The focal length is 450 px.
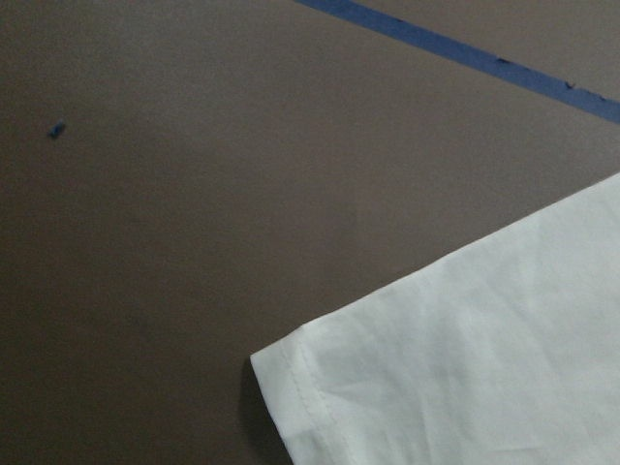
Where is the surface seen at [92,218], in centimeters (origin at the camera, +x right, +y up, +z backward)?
(-8.4, 0.6, -17.4)

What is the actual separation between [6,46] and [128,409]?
15.9 cm

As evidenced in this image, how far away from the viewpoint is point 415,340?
164 millimetres

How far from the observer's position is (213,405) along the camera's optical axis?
0.524ft

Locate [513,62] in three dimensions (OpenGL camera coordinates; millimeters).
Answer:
(87, 74, -192)

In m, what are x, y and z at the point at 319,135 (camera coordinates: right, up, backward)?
(0.004, 0.041, -0.184)

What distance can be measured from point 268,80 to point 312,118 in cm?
2.5

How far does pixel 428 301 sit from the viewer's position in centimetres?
16.8

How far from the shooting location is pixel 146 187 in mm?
177

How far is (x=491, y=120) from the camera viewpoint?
18.6 centimetres

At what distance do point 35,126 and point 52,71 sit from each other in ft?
0.084

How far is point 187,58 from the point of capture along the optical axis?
7.49 inches

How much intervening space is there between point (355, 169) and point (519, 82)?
0.265ft

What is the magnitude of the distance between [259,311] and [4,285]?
9.6cm

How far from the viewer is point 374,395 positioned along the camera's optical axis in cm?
15.9

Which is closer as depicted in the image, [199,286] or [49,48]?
[199,286]

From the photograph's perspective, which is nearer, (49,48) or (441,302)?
(441,302)

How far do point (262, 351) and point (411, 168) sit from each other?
0.092 meters

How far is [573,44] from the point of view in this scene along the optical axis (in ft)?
0.640

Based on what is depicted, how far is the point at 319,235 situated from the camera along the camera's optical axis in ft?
0.572
